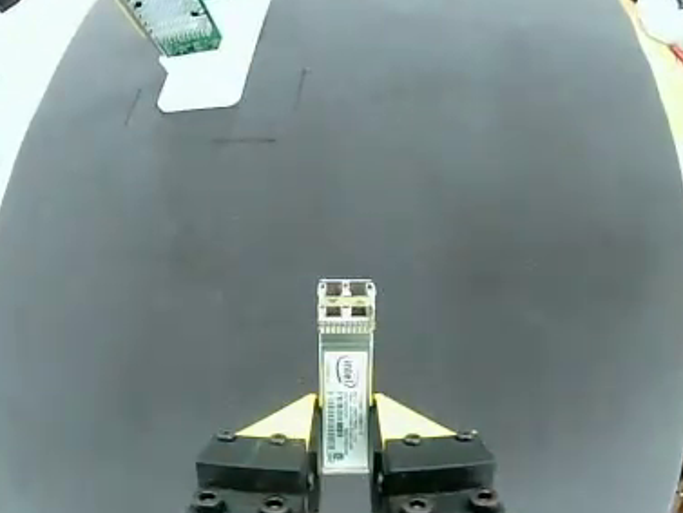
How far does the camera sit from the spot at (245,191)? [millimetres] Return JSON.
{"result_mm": 258}

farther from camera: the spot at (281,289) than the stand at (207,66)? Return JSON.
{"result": false}

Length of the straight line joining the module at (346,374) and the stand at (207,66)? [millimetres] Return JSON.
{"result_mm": 282}

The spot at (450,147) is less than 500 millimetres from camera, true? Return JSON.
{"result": true}

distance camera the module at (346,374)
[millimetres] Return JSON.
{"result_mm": 103}

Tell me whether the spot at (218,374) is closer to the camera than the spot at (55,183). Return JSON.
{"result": true}

